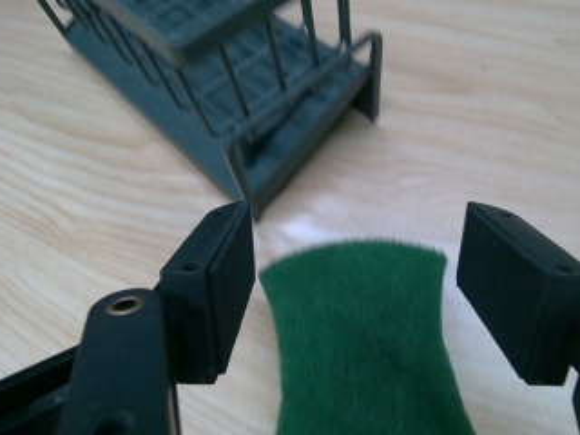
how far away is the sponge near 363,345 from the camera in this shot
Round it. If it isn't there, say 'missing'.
It's roughly 5 in from the lens.

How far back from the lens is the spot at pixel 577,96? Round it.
Estimated at 8 in.

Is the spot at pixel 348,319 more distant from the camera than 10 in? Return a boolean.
false

